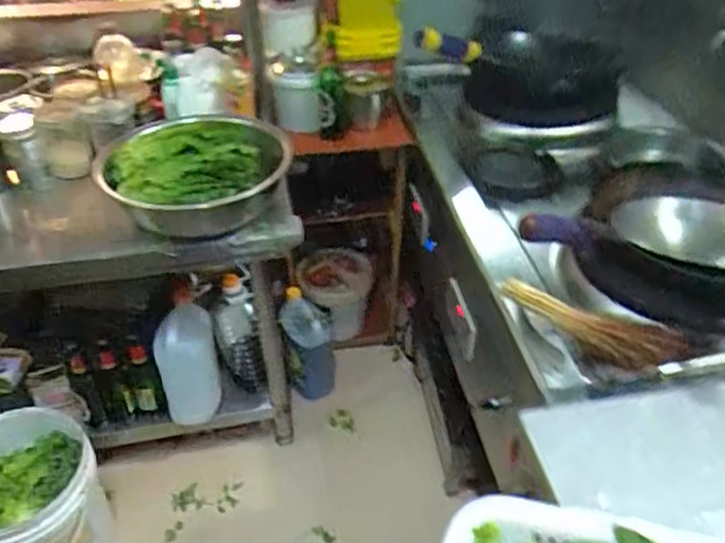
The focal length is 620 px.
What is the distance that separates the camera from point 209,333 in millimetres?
1525

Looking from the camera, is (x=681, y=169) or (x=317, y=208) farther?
(x=317, y=208)

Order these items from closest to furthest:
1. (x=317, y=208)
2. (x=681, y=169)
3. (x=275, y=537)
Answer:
(x=681, y=169), (x=275, y=537), (x=317, y=208)

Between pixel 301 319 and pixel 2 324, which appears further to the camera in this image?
pixel 301 319

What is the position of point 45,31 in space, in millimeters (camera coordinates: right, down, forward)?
(-734, -555, 1443)

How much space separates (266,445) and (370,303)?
52.5cm

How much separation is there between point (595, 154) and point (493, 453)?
0.695 m

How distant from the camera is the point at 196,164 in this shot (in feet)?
4.043

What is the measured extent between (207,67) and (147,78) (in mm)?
155

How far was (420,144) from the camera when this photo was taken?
159.0 cm

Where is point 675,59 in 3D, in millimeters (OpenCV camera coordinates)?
(709, -480, 1410)

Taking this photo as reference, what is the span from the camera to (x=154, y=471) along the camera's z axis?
172.0cm

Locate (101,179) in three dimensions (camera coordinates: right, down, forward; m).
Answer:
(-0.504, -0.178, 1.205)

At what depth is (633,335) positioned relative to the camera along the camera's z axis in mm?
989

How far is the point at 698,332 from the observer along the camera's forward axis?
97.5cm

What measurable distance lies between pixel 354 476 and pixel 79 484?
2.254 feet

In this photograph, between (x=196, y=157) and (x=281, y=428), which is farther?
(x=281, y=428)

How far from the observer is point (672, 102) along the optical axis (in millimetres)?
1490

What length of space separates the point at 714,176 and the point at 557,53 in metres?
0.447

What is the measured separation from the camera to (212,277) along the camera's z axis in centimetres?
155.2

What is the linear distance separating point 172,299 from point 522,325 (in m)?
0.904

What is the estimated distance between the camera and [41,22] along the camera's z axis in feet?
4.639

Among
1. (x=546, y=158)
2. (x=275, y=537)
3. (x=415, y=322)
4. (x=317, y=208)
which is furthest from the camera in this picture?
(x=415, y=322)
